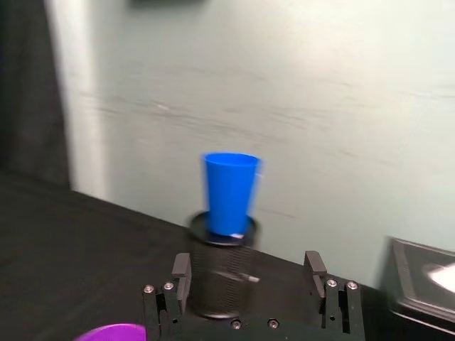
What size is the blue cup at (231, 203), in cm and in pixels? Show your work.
Actual span: about 9.7 cm
Edge pixels: (231, 152), (231, 236)
Span in pixels = 236 - 152 = 84 px
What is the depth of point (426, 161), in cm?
54.0
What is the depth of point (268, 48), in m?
0.638
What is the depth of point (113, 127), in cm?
94.2
